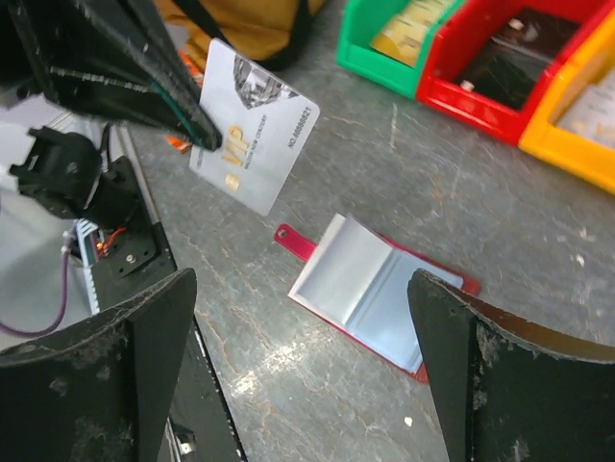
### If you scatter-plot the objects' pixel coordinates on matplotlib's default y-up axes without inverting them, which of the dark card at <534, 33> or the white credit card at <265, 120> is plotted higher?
The white credit card

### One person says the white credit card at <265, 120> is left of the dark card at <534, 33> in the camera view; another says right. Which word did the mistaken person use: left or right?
Right

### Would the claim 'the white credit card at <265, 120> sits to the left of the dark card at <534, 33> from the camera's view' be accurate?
Yes

